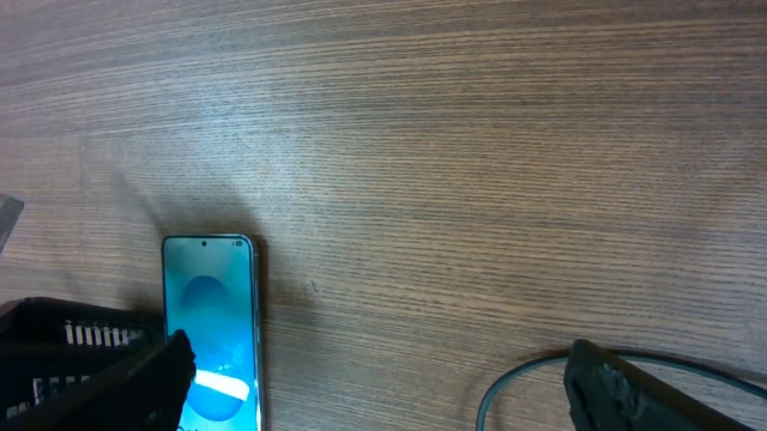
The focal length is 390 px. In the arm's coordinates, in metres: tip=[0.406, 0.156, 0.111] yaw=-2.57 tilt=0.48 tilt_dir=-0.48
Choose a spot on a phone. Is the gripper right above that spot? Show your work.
Phone: pixel (209, 261)
Going straight down, the gripper lands at: (436, 276)
Offset right in the picture ≈ -0.140 m
Offset up in the picture ≈ 0.002 m
Picture right, in the arm's axes = (cos(yaw), sin(yaw)) = (cos(-2.57), sin(-2.57)) = (-0.841, -0.541)
Picture up, in the arm's axes = (-sin(yaw), cos(yaw)) = (0.541, -0.841)
Move = offset right × picture right + offset up × picture up = -0.140 × (-0.841, -0.541) + 0.002 × (0.541, -0.841) = (0.119, 0.074) m
Target = tip + move = (0.406, 0.156) + (0.119, 0.074) = (0.525, 0.230) m
Distance to move = √(0.119² + 0.074²) = 0.140 m
Lined up (within 0.02 m)? 0.140 ≥ 0.02, so no
